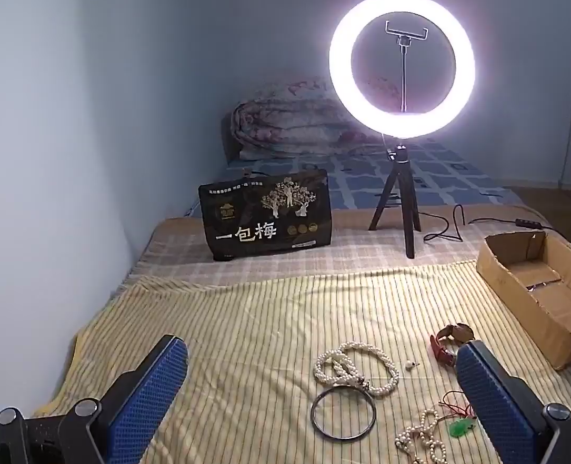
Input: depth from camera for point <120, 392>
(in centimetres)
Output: Roughly 7.4 centimetres.
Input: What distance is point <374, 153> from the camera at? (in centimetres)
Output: Roughly 128.3 centimetres.
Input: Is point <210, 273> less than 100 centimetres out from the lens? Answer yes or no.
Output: Yes.
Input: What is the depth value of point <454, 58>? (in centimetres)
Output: Roughly 44.7 centimetres.
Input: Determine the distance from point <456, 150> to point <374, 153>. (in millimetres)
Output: Roughly 798 millimetres.
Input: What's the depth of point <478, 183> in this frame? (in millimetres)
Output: Roughly 940 millimetres.
